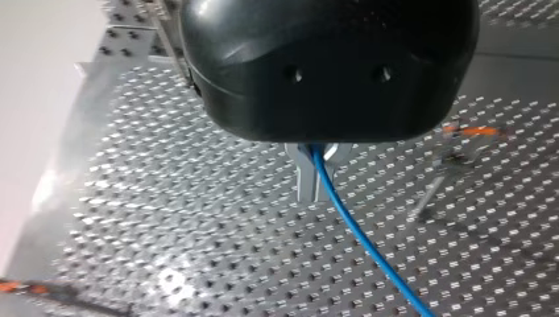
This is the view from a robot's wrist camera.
### Of the point at column 12, row 116 and the point at column 272, row 222, which sits deeper in the scene?
The point at column 12, row 116.

### Tell me the distance from the viewpoint to the point at column 81, row 260. No need to be exact.
16 inches.

### Based on this photo, what's the distance between the point at column 81, row 260 and the point at column 131, row 193? No need to be exact.
3 inches.

### depth from camera for the point at column 485, row 95
No need to be exact.
19 inches.

### How far back from the lens is the point at column 131, row 193? No need to be exact.
17 inches.

